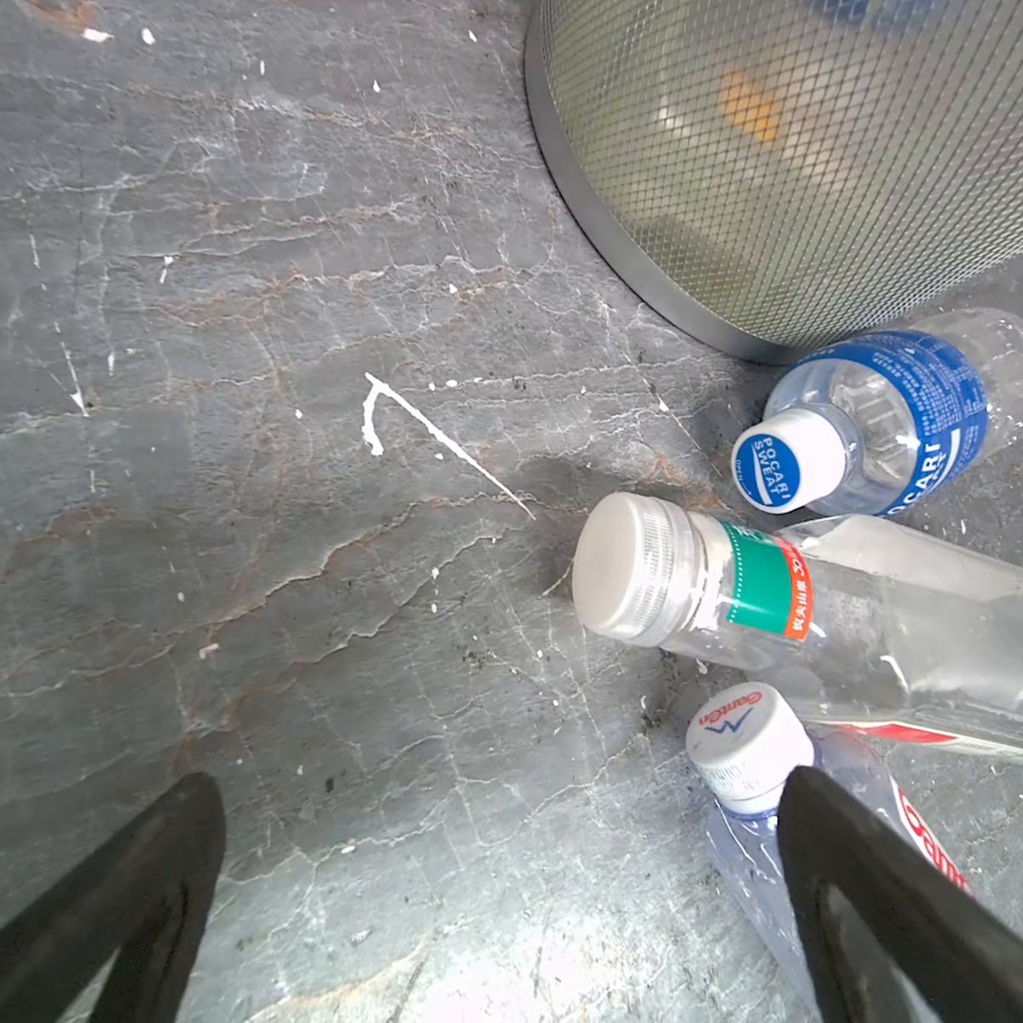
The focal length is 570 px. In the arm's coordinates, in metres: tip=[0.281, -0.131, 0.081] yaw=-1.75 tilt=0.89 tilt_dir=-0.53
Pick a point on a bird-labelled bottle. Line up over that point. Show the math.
Bird-labelled bottle: at (910, 641)
Spot straight below the gripper: (397, 776)
Offset right in the image: about 0.133 m
Offset up in the image: about 0.031 m
Image right, in the arm's axes = (cos(yaw), sin(yaw)) = (cos(-1.75), sin(-1.75)) = (-0.178, -0.984)
Image up, in the arm's axes = (-sin(yaw), cos(yaw)) = (0.984, -0.178)
Move = offset right * image right + offset up * image up = 0.133 * (-0.178, -0.984) + 0.031 * (0.984, -0.178) = (0.007, -0.136) m
Target = tip + move = (0.281, -0.131) + (0.007, -0.136) = (0.288, -0.267) m
Distance to move = sqrt(0.007^2 + (-0.136)^2) = 0.136 m
Lined up before the move (within 0.02 m)? 0.136 >= 0.02, so no
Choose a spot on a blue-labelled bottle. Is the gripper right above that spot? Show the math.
Blue-labelled bottle: at (887, 410)
Spot straight below the gripper: (397, 776)
Offset right in the image: about 0.148 m
Offset up in the image: about 0.103 m
Image right, in the arm's axes = (cos(yaw), sin(yaw)) = (cos(-1.75), sin(-1.75)) = (-0.178, -0.984)
Image up, in the arm's axes = (-sin(yaw), cos(yaw)) = (0.984, -0.178)
Move = offset right * image right + offset up * image up = 0.148 * (-0.178, -0.984) + 0.103 * (0.984, -0.178) = (0.075, -0.164) m
Target = tip + move = (0.281, -0.131) + (0.075, -0.164) = (0.356, -0.295) m
Distance to move = sqrt(0.075^2 + (-0.164)^2) = 0.180 m
Lined up (within 0.02 m)? 0.180 >= 0.02, so no
